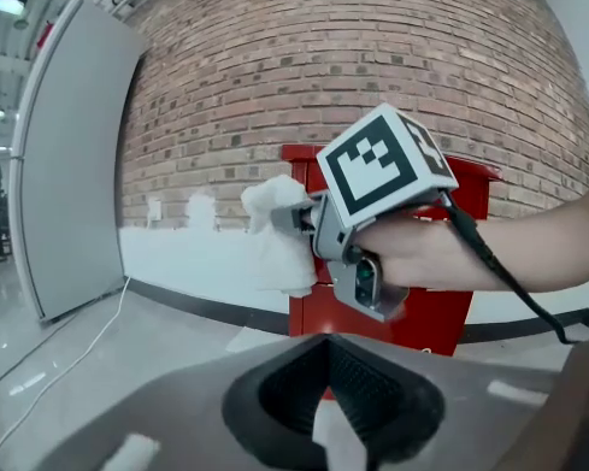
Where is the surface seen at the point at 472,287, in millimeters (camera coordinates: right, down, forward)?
(131, 38, 94)

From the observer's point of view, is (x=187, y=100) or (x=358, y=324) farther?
(x=187, y=100)

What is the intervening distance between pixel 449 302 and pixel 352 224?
10.95 inches

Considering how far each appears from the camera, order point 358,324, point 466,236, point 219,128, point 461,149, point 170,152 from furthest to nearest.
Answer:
1. point 170,152
2. point 219,128
3. point 461,149
4. point 358,324
5. point 466,236

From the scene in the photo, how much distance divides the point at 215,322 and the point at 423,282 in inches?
29.42

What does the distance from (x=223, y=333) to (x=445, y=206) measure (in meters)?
0.715

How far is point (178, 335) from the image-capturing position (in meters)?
0.561

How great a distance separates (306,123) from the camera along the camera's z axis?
533mm

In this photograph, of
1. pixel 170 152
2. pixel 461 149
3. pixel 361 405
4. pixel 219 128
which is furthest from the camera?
pixel 170 152

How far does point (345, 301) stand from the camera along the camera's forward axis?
0.167 metres

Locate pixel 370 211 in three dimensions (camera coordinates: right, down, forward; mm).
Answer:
(48, -16, 110)

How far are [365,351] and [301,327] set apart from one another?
0.837 ft

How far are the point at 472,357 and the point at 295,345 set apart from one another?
0.718 metres

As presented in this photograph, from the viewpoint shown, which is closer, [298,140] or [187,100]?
[298,140]

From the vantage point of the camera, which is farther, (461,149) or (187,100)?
(187,100)

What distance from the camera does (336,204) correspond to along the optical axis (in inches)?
5.03

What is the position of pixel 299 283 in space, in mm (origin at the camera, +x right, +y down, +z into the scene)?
(5, 63, 233)

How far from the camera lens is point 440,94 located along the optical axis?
0.391 meters

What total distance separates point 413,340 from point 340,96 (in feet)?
2.234

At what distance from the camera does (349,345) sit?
8.7 centimetres

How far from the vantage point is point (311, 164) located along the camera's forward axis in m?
0.268

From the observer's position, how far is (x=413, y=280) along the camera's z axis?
124 millimetres

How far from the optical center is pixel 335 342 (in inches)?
3.64
